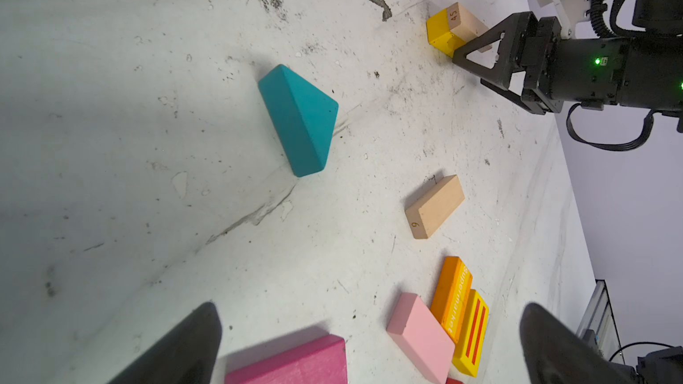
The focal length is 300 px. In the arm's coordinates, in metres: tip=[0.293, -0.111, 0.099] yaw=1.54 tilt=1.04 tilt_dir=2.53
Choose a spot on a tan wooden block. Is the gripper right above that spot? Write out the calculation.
Tan wooden block: at (432, 209)
Going straight down, the gripper lands at: (254, 302)
Gap right in the image ~ 0.141 m
Gap up in the image ~ 0.058 m
Image right, in the arm's axes = (cos(yaw), sin(yaw)) = (cos(1.54), sin(1.54)) = (0.031, 1.000)
Image up, in the arm's axes = (-sin(yaw), cos(yaw)) = (-1.000, 0.031)
Move = gap right * image right + gap up * image up = 0.141 * (0.031, 1.000) + 0.058 * (-1.000, 0.031) = (-0.054, 0.143) m
New position = tip + move = (0.293, -0.111) + (-0.054, 0.143) = (0.239, 0.032) m
Distance to move = sqrt((-0.054)**2 + 0.143**2) = 0.153 m
Lined up (within 0.02 m)? 0.153 >= 0.02, so no
